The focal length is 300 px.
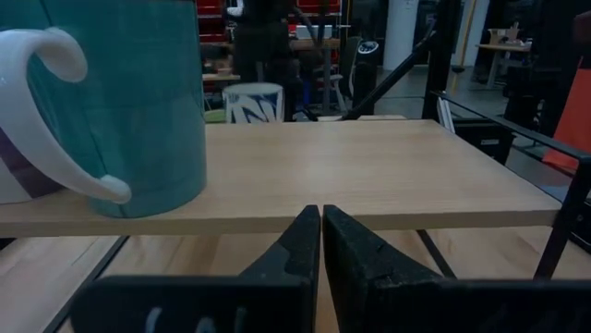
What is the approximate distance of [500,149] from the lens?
745 millimetres

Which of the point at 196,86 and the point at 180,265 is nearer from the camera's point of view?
the point at 196,86

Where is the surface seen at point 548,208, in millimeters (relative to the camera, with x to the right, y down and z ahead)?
(155, 24, 184)

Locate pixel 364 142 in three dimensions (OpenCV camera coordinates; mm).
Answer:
(64, -26, 291)

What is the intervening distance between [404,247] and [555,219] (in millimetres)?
197

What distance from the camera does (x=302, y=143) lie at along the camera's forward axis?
0.290m

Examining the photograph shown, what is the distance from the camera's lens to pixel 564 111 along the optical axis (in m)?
1.986

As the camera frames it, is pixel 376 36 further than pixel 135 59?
Yes

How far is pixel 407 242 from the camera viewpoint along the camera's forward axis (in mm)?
374

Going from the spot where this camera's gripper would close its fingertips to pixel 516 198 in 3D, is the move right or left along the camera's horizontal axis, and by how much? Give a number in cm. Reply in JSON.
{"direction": "right", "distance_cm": 13.4}

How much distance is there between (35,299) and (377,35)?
473.1cm

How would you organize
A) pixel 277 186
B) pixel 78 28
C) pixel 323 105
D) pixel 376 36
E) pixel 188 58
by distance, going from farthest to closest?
pixel 376 36 > pixel 323 105 > pixel 277 186 > pixel 188 58 > pixel 78 28

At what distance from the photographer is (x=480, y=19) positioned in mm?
4341

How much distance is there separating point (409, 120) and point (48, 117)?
13.18 inches

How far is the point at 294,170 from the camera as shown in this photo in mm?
237

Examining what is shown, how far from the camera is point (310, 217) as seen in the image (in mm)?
92

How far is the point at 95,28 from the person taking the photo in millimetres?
132

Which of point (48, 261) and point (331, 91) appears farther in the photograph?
point (331, 91)

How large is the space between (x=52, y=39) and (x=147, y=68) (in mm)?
38

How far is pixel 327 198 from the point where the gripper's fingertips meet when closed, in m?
0.091

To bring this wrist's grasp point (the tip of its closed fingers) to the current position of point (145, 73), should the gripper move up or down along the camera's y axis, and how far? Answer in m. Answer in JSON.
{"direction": "up", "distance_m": 0.068}

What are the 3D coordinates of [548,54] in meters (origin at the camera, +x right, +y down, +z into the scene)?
(0.561, -0.258, 0.663)

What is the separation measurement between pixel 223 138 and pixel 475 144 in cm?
70.2

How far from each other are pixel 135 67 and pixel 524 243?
454 millimetres

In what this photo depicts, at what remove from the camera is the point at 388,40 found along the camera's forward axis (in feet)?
14.242

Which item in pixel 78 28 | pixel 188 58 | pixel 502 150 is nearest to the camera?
pixel 78 28

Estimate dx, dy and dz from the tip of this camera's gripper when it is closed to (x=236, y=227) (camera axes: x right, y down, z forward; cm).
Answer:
(-4.8, 1.6, 7.3)
